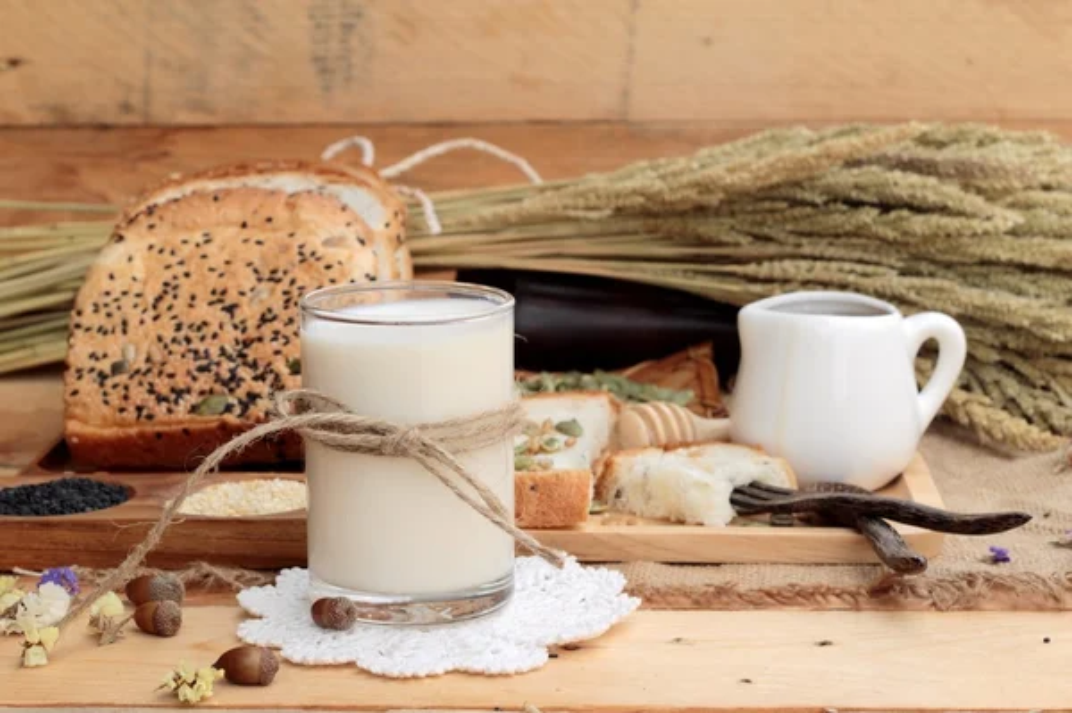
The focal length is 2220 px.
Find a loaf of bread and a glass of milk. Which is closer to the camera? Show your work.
Loaf of bread: pixel (215, 308), depth: about 79.4 cm
Glass of milk: pixel (395, 495), depth: about 60.2 cm
Compare the depths: 60.2 < 79.4
Closer: glass of milk
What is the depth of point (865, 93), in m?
1.081
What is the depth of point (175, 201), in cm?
83.9
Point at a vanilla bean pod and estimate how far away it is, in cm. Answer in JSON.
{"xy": [878, 508], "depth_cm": 67.5}
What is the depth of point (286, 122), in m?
1.085
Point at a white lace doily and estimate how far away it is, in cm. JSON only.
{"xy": [445, 644], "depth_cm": 60.5}
